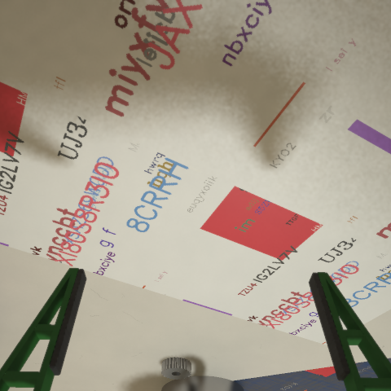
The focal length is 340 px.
What's the depth to the sheet of paper at column 226, row 140, in millimeters?
147
Is the pointing axis of your fingers within 40 mm of the sheet of paper at column 226, row 140? Write 1 for yes and 0 for no.
1
Tell me the gap between the fingertips and the gear at column 176, row 368. Measure in millimeters.
195
